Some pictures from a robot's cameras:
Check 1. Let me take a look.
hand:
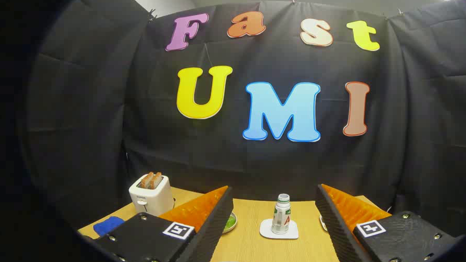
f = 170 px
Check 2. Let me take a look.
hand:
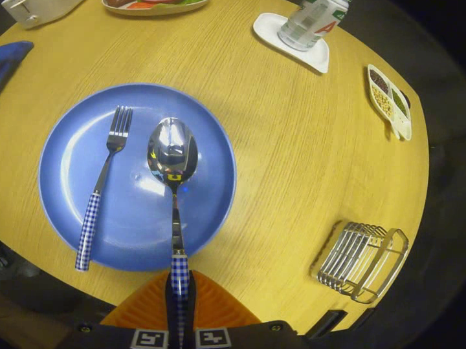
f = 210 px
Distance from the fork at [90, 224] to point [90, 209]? 0.7 in
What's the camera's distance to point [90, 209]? 6.4 in
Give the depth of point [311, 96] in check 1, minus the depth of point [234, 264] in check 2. 18.1 in
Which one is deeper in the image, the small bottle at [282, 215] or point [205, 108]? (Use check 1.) Point [205, 108]
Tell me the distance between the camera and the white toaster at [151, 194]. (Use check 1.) 20.4 in
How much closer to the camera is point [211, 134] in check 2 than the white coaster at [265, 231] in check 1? 11.9 in
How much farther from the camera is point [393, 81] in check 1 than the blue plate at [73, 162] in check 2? 13.6 in
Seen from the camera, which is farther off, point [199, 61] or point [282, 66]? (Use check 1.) Point [199, 61]
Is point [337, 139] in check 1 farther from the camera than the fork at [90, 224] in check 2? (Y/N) Y
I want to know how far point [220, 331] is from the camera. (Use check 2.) 2.5 in
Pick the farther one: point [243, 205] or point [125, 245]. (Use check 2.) Point [243, 205]
